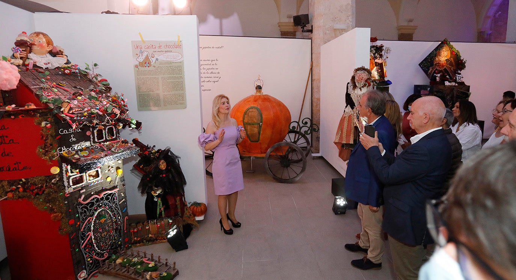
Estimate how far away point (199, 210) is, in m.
4.051
